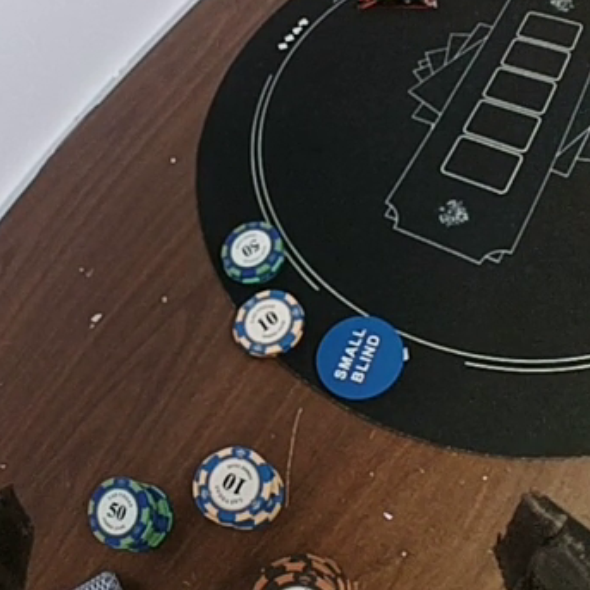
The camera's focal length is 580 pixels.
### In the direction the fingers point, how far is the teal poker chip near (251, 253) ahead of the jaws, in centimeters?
26.2cm.

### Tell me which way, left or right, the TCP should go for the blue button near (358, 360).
Right.

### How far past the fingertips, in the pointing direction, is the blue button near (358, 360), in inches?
7.5in.

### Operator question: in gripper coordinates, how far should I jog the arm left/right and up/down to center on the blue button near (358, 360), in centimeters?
Right by 5.1cm / down by 10.2cm.

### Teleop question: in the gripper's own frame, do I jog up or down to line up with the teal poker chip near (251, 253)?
Down.

